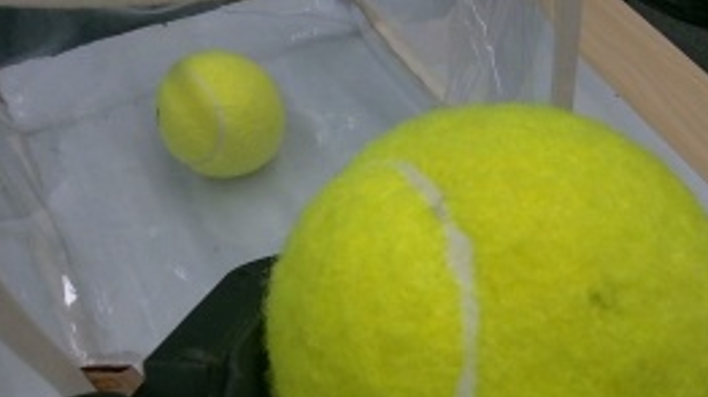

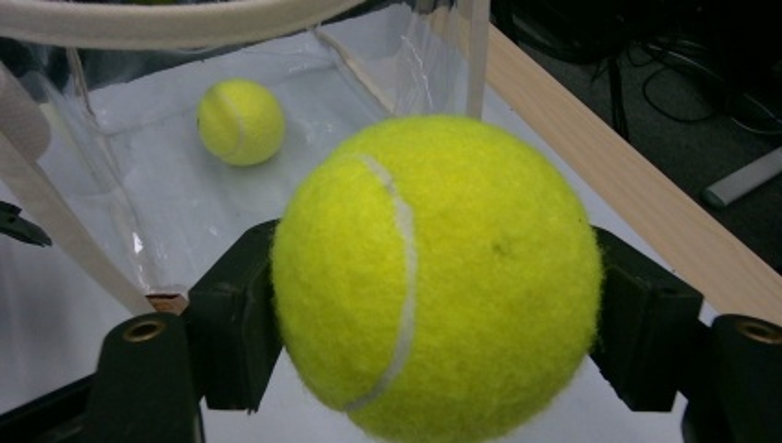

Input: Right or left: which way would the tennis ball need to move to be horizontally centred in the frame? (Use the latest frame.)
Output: right
